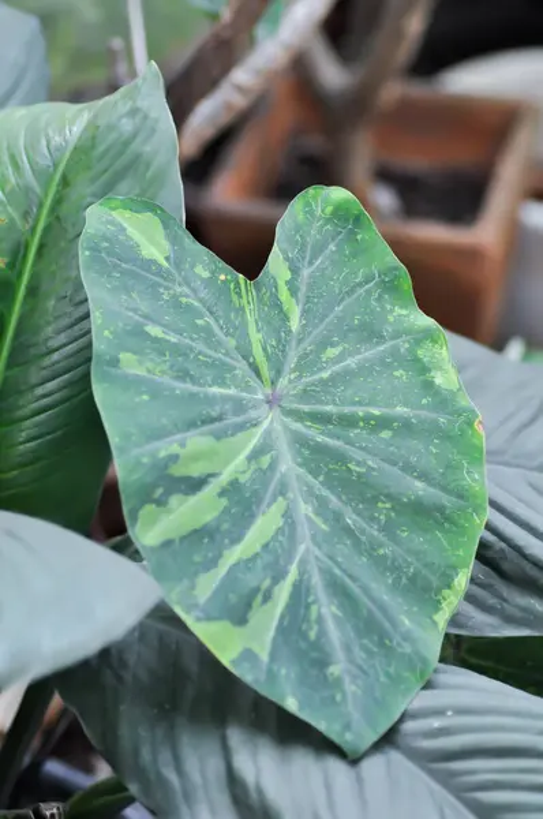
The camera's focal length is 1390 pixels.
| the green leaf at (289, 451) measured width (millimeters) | 156 |
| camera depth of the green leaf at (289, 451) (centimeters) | 62.2 |
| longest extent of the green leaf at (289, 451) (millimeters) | 252 |
